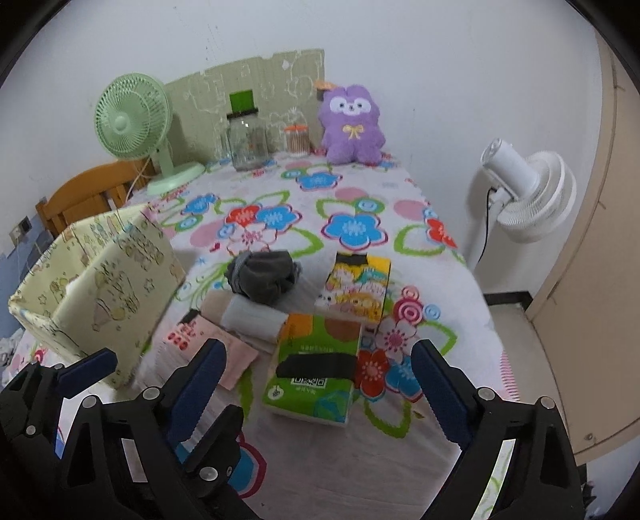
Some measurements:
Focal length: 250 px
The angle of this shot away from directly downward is 50°.
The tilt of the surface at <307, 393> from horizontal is 11°.
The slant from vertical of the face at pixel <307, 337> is 77°.
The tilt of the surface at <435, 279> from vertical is 90°.
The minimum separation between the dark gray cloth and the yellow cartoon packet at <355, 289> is 3 cm.
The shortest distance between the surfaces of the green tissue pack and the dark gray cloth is 3 cm.
